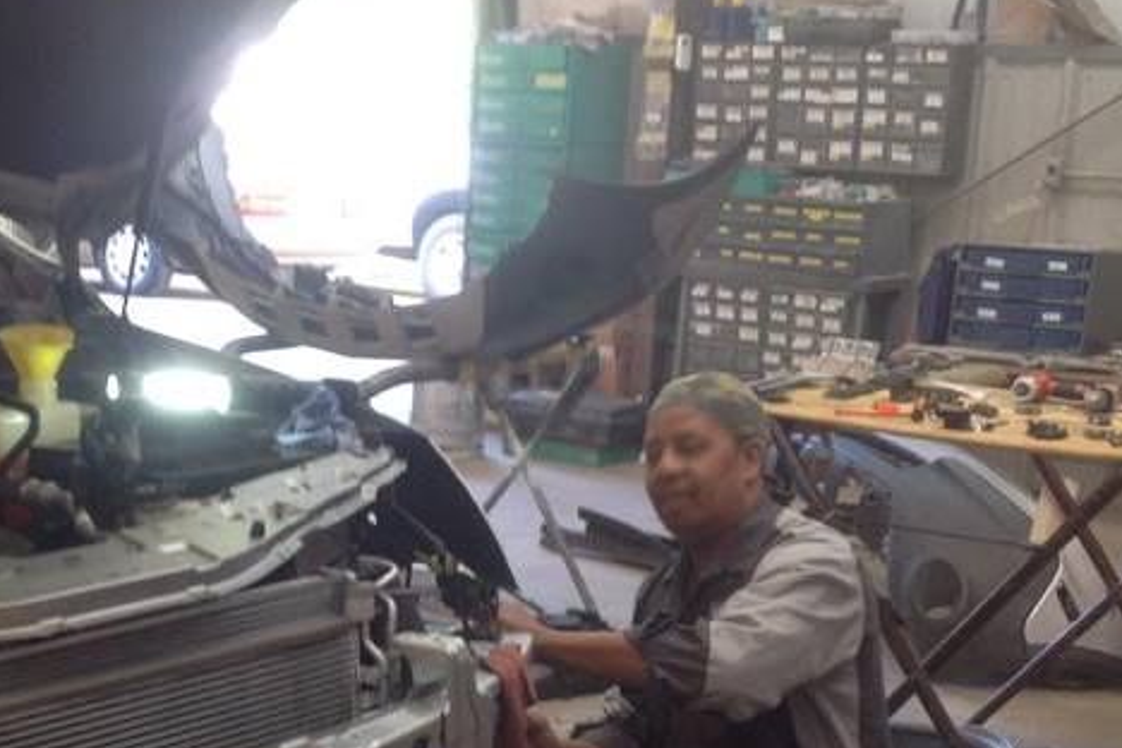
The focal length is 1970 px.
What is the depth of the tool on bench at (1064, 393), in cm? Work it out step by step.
Edges: (1010, 385), (1117, 392)
Physical span ≈ 24.8 cm
Apparent span = √((1117 − 1010)² + (392 − 385)²) = 107 px
Distance from the camera = focal length × physical span / apparent span = 1970 × 24.8 / 107 = 456.6 cm
